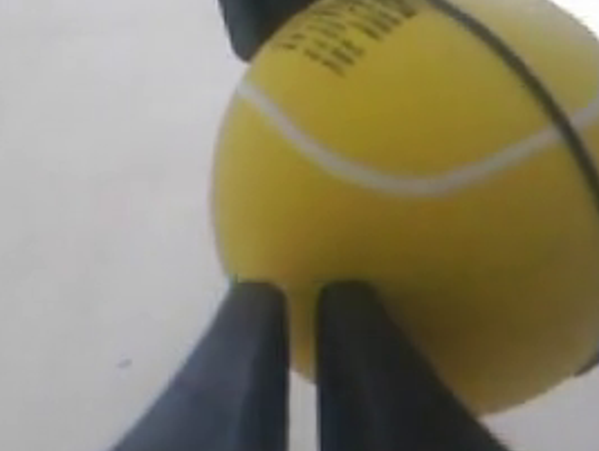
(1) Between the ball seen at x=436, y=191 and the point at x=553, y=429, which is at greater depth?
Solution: the point at x=553, y=429
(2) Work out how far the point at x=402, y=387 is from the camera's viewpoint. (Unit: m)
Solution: 0.093 meters
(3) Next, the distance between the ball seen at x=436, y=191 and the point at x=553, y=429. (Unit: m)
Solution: 0.232 meters
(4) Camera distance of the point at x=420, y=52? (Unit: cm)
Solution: 13.6 centimeters
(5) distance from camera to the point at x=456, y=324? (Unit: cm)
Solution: 13.4 centimeters
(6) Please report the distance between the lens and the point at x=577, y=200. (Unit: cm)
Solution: 13.2 centimeters
